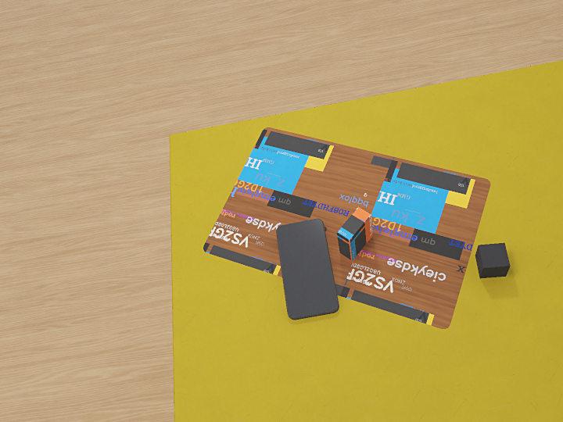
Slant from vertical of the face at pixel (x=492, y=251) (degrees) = 90
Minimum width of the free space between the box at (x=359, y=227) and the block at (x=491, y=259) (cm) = 14
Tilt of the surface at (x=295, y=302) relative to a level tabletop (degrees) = 0
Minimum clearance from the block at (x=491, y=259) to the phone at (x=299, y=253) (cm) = 19
